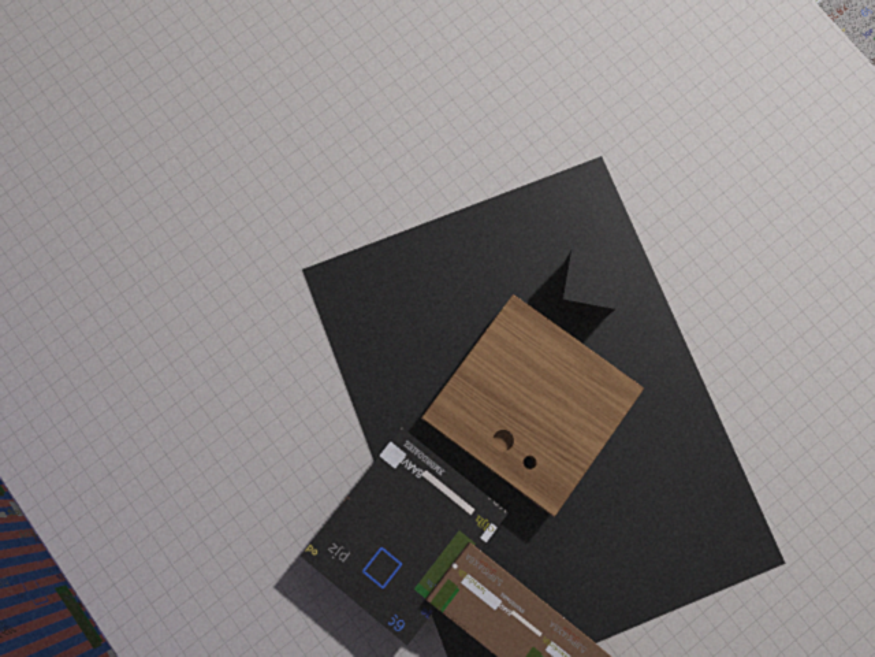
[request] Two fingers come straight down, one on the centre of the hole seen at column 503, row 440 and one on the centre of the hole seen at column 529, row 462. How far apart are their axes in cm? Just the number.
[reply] 2.7
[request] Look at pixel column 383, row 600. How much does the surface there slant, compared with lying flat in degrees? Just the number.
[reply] 0
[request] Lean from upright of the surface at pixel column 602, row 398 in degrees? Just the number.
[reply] 90
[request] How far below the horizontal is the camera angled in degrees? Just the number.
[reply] 80
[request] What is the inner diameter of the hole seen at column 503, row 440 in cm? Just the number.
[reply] 1.7
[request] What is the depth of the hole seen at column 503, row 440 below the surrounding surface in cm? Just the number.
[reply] 0.7
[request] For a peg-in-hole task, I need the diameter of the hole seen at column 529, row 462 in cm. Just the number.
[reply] 1.1
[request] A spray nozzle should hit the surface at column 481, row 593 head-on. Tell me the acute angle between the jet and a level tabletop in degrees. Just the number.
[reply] 80
